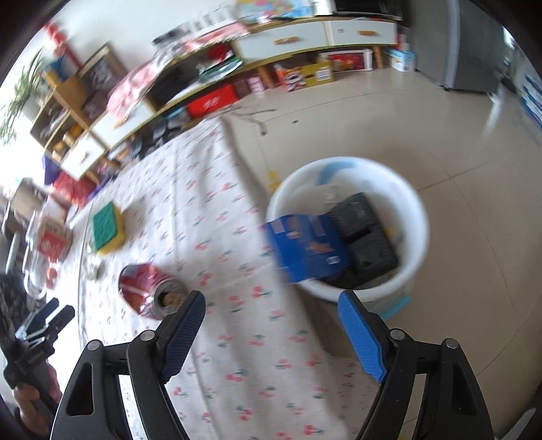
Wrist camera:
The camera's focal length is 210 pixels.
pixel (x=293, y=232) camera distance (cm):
19.9
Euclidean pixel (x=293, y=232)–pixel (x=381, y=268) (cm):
12.3
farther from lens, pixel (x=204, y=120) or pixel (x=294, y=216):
pixel (x=204, y=120)
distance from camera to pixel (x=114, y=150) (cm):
93.2
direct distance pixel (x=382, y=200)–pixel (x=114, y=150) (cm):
140.0
